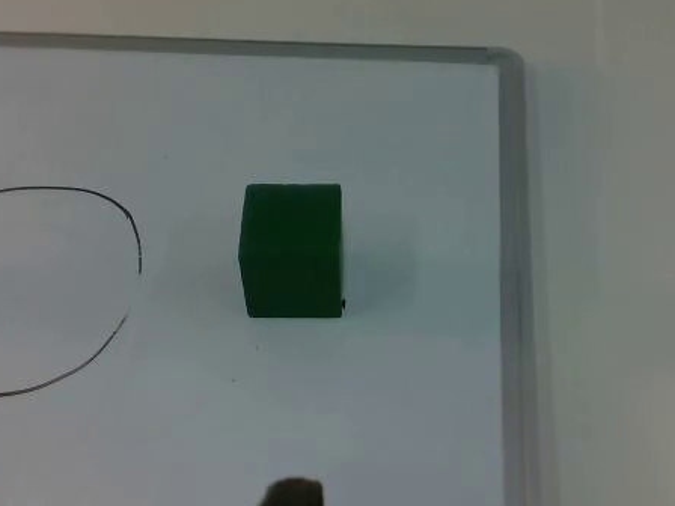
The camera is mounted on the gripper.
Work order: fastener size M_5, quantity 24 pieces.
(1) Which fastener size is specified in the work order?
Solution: The work order specifies fastener size M_5.
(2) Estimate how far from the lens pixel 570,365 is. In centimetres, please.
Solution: Approximately 44.7 cm.
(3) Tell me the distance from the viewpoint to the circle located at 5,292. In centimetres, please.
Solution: Approximately 49.2 cm.
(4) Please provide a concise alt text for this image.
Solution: Green cube on a framed whiteboard
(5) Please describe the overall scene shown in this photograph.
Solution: A dark green cube rests on a white board with a grey frame. A dark curved line with a gap in it is drawn on the board to the left and runs out of view. A small dark object intrudes at the bottom edge, and a pale surface is visible beyond the frame.
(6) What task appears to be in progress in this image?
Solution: A robot or hand-held gripper appears to be positioned to manipulate the block, possibly in relation to the drawn outline.
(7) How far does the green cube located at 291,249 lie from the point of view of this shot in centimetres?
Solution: Approximately 43.3 cm.
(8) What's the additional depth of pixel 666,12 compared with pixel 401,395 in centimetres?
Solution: Approximately 20.0 cm.
